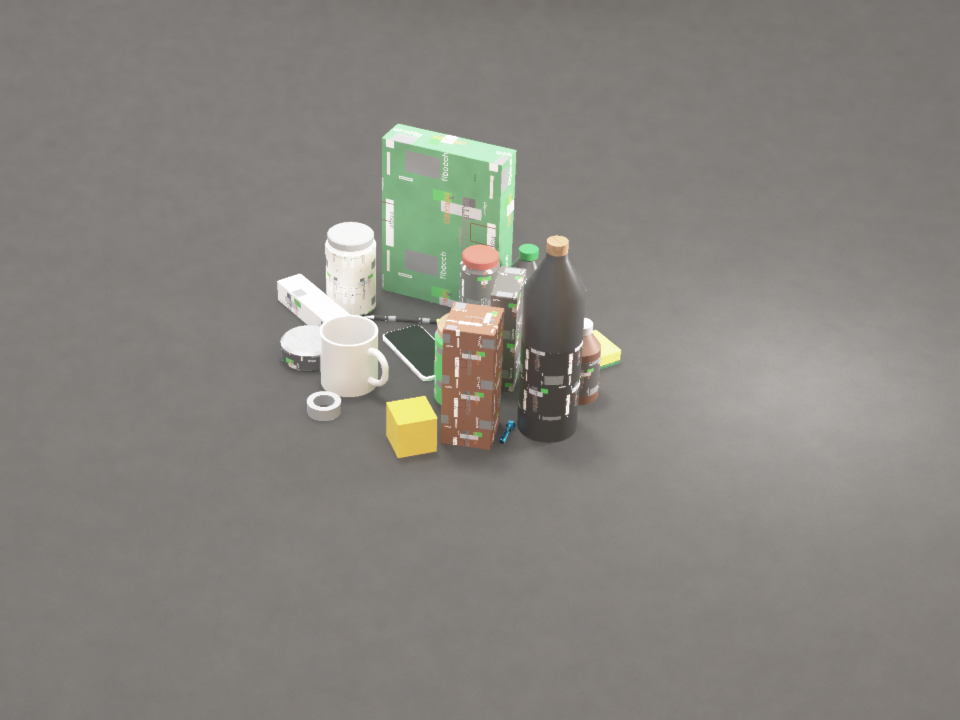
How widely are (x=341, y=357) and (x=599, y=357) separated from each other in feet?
1.252

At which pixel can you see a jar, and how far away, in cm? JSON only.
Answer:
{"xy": [351, 267], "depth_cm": 282.8}

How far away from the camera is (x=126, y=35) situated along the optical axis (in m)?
3.793

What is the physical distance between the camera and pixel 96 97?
3.538m

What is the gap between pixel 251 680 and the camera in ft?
7.182

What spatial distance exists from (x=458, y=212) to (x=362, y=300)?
210 mm

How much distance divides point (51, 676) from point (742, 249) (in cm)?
145.7

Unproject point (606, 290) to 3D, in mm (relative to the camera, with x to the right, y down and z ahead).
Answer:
(209, -115, 2980)

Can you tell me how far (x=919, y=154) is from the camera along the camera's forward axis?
3.432 m

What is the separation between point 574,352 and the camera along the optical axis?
2546 mm

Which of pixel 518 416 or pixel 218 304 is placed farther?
pixel 218 304

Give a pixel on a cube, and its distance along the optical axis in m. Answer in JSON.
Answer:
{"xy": [411, 427], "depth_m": 2.554}

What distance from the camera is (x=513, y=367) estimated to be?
269.6cm

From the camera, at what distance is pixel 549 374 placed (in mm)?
2552

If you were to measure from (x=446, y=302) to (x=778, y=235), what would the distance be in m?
0.633

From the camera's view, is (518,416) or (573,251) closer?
(518,416)

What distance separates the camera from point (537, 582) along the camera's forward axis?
2357mm

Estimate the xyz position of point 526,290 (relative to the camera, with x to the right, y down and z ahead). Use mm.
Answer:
(65, -97, 2514)

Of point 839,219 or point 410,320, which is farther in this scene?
point 839,219
